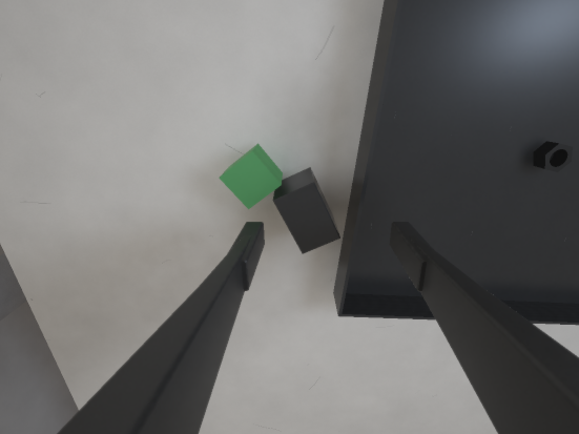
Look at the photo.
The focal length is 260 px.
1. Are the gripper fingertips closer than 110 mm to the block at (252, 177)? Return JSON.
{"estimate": true}
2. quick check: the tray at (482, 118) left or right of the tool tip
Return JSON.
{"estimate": "right"}
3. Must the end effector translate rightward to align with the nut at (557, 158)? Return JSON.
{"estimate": true}
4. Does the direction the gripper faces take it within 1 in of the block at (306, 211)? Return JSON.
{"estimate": true}
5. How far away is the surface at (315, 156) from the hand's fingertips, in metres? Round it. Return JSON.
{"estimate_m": 0.06}
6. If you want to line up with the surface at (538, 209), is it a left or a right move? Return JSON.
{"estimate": "right"}
